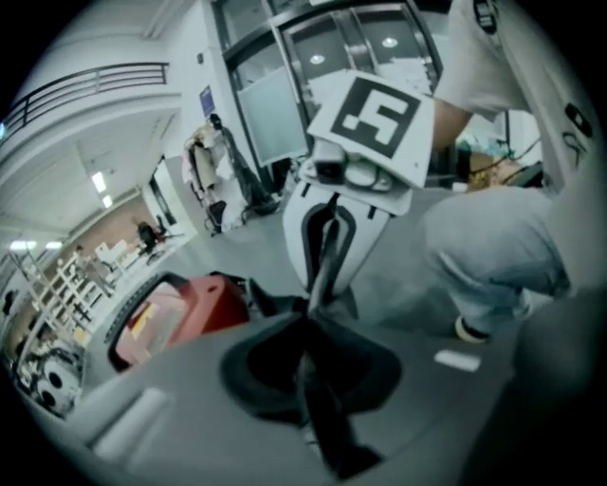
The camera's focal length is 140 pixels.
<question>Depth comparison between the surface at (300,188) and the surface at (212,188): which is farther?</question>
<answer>the surface at (212,188)</answer>
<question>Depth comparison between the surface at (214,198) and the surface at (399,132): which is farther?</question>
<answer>the surface at (214,198)</answer>
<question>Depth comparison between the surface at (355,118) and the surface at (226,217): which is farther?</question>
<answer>the surface at (226,217)</answer>
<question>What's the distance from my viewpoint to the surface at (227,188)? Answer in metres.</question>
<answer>roughly 1.72 meters</answer>
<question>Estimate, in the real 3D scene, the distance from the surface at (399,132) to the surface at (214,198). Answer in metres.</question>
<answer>roughly 2.27 meters</answer>
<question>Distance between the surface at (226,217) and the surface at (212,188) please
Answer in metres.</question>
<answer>roughly 0.54 meters</answer>
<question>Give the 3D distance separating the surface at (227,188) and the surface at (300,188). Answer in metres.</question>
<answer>roughly 2.01 meters</answer>
